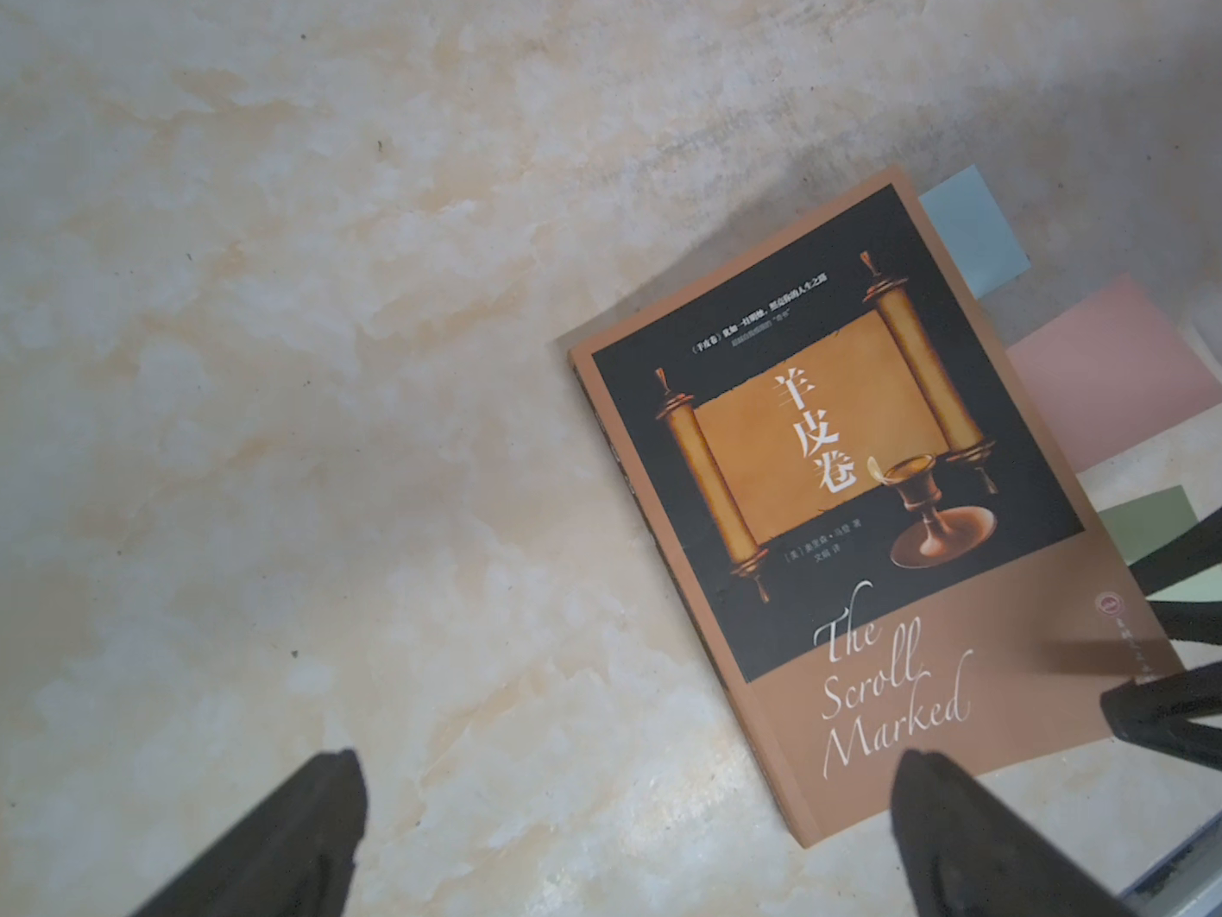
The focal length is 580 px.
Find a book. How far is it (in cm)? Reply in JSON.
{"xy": [916, 602], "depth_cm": 21.1}
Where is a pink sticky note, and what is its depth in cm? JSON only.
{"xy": [1118, 401], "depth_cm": 21.1}
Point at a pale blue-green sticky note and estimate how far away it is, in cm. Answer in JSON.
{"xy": [973, 253], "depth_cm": 26.2}
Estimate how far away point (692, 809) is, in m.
0.226
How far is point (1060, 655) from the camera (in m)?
0.202
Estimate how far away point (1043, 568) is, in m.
0.202
